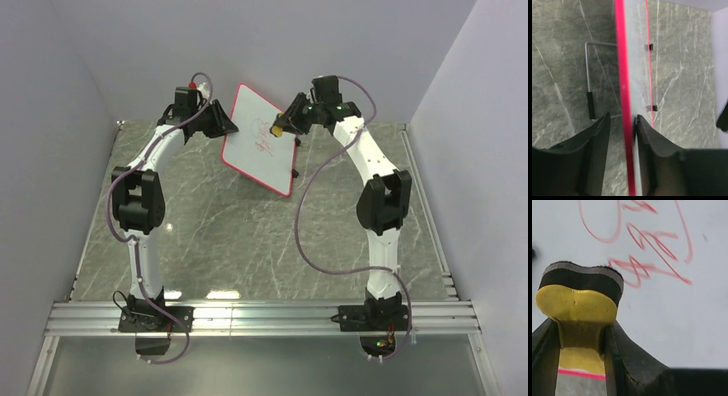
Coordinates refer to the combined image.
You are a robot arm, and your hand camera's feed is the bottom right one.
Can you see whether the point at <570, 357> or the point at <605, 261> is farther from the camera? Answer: the point at <605, 261>
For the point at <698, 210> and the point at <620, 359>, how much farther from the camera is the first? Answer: about 5.7in
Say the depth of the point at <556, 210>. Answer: about 9.1in
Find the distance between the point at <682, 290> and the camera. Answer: about 10.3in
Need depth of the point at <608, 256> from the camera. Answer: about 9.8in
